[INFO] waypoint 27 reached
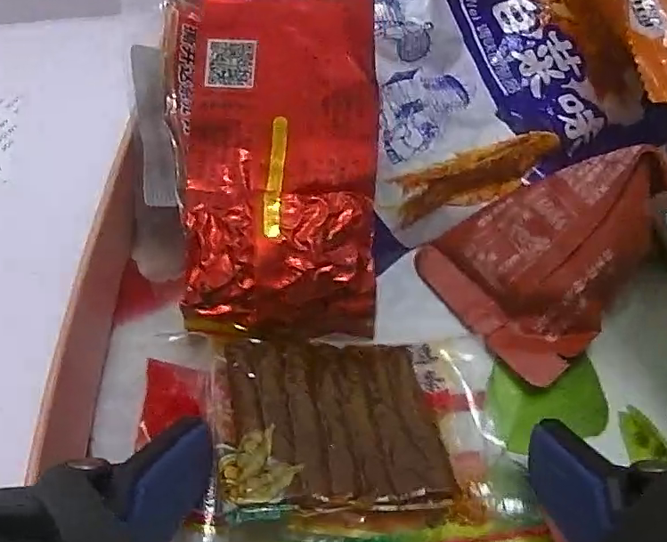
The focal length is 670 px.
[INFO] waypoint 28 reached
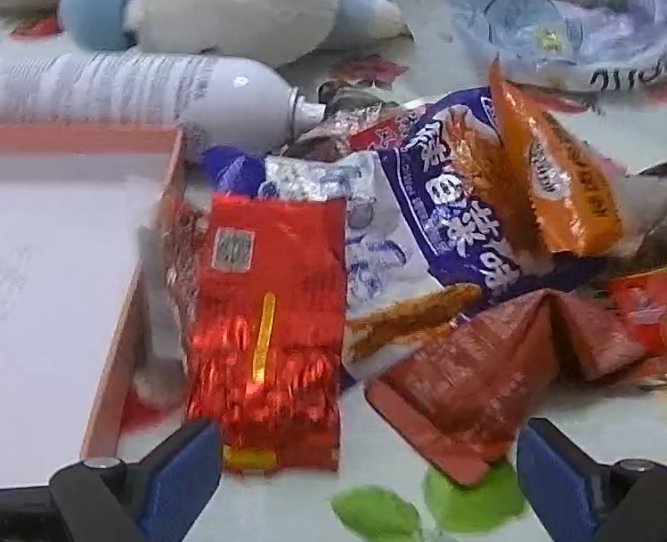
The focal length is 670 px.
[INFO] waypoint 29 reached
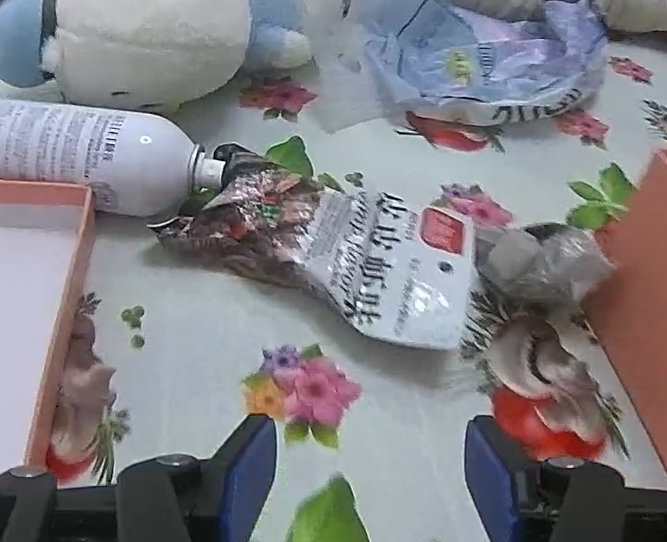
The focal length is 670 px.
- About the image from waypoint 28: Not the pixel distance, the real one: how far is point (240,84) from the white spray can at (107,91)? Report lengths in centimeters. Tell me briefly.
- It's about 7.3 centimetres.
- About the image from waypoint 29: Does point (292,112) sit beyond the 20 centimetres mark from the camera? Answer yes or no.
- yes
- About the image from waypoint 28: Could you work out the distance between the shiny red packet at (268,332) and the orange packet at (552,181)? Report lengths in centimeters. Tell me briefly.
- 13.5 centimetres or so.
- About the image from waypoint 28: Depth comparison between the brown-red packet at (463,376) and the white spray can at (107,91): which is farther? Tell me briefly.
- The white spray can, by depth.
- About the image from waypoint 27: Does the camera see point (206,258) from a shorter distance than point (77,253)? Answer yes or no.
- yes
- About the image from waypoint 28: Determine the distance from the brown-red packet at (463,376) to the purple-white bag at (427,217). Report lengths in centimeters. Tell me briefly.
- I'd say 8.1 centimetres.
